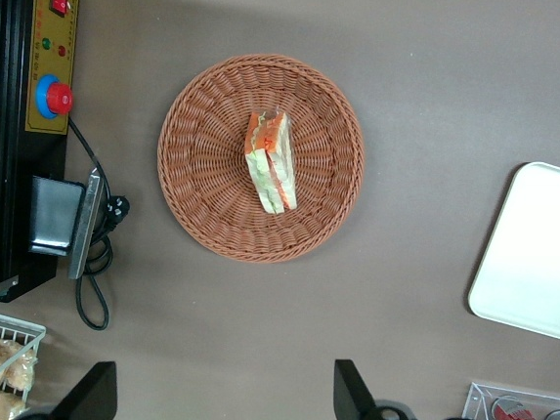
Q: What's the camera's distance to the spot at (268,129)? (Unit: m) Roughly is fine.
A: 0.50 m
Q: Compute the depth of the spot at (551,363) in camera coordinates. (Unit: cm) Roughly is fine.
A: 64 cm
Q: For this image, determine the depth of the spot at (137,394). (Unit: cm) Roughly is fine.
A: 64 cm
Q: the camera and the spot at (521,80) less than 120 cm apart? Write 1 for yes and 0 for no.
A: 1
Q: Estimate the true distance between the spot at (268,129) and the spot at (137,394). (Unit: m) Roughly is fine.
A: 0.50 m
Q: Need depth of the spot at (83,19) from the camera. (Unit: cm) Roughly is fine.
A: 56 cm
